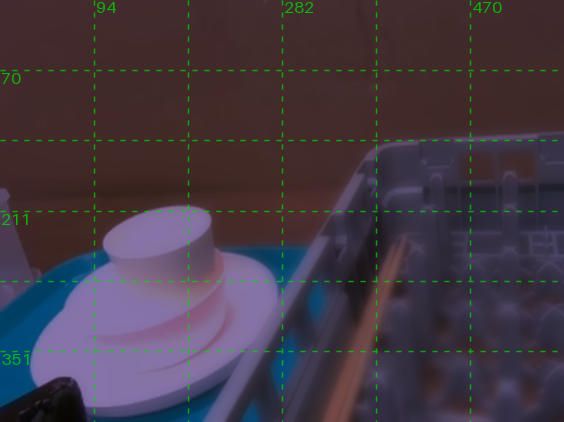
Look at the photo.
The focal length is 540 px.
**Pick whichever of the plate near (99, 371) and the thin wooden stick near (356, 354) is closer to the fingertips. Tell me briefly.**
The thin wooden stick is nearest.

